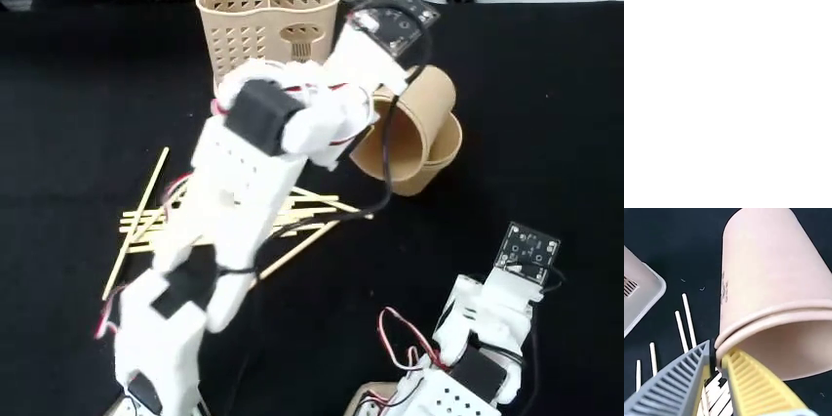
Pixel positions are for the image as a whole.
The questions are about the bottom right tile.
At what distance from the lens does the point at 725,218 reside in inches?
14.53

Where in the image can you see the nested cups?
(783, 292)

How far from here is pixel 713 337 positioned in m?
0.328

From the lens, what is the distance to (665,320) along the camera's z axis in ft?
1.127

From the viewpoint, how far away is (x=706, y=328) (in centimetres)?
33.3

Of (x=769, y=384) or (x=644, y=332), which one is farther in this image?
(x=644, y=332)

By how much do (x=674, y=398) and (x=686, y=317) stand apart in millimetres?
258

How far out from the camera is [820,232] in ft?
1.131

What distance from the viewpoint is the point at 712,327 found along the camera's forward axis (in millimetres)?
332

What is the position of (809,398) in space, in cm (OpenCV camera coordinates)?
(10.2, 10.8, 29.7)

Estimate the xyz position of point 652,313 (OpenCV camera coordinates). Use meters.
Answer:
(-0.113, 0.003, 0.349)

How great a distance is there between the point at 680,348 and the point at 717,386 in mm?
74

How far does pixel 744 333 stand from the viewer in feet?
0.350

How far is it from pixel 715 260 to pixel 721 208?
9.1 centimetres

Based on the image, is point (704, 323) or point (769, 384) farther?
point (704, 323)

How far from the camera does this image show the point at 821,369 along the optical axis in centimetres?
15.7

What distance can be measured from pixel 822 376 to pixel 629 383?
0.855 ft
